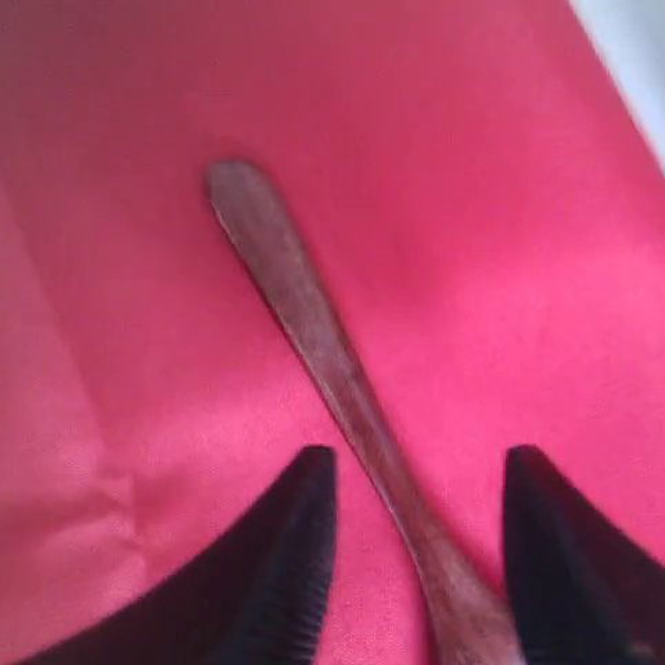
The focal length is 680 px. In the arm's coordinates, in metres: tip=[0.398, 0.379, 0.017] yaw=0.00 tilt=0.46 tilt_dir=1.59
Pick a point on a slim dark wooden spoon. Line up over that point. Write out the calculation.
Slim dark wooden spoon: at (323, 360)
Spot straight below the gripper: (413, 465)
Error right in the image ≈ -0.020 m
Error up in the image ≈ 0.023 m
Image right, in the arm's axes = (cos(yaw), sin(yaw)) = (cos(0.00), sin(0.00)) = (1.000, 0.000)
Image up, in the arm's axes = (-sin(yaw), cos(yaw)) = (0.000, 1.000)
Move = error right × image right + error up × image up = -0.020 × (1.000, 0.000) + 0.023 × (0.000, 1.000) = (-0.020, 0.023) m
Target = tip + move = (0.398, 0.379) + (-0.020, 0.023) = (0.378, 0.402) m
Length of the move = √((-0.020)² + 0.023²) = 0.030 m
Lined up before the move (within 0.02 m)? 0.030 ≥ 0.02, so no
